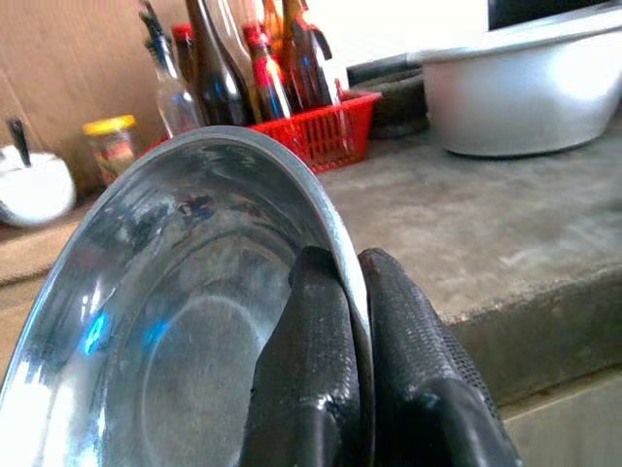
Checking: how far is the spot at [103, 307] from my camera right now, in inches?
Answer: 6.8 in
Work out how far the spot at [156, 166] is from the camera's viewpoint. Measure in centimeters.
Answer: 15.4 cm
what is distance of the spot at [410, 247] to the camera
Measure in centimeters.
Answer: 29.4 cm
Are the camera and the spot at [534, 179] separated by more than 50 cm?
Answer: No
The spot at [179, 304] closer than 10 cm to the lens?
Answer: No
